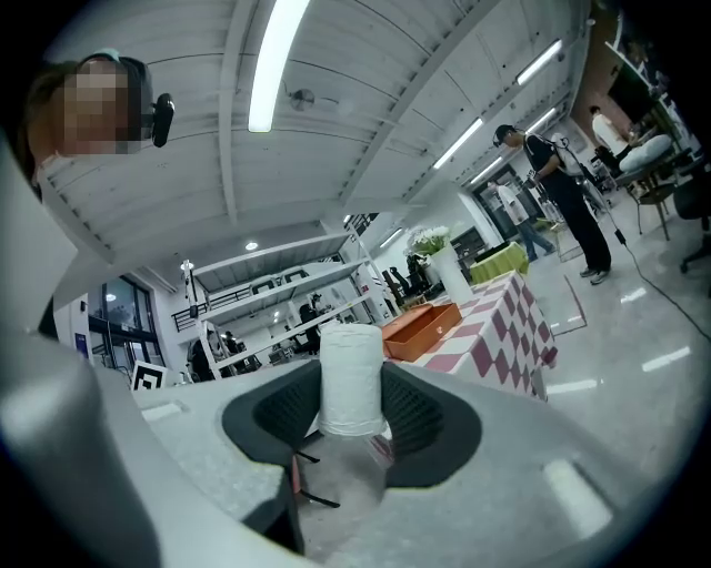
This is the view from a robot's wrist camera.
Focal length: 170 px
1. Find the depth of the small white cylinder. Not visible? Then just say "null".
0.09 m.
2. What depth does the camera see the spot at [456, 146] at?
2.15 m.
